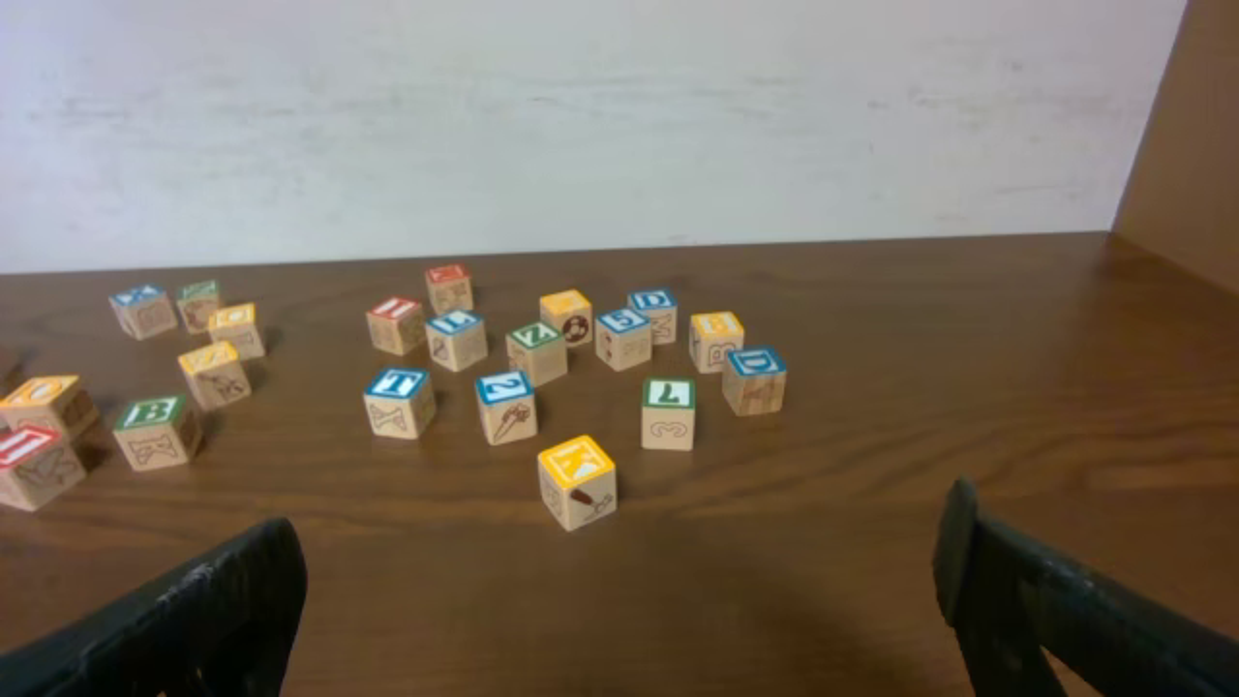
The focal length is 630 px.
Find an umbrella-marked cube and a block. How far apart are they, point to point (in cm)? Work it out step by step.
Umbrella-marked cube: at (41, 465), depth ≈ 32.9 cm
Block: at (574, 465), depth ≈ 30.8 cm
Offset across the image ≈ 28.3 cm
Depth offset = 32.9 - 30.8 = 2.1 cm
Straight-line distance = sqrt(offset across the image^2 + depth offset^2) = sqrt(28.3^2 + 2.1^2) = 28.4 cm
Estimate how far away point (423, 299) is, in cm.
53.3
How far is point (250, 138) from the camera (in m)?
0.547
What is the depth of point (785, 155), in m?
0.592
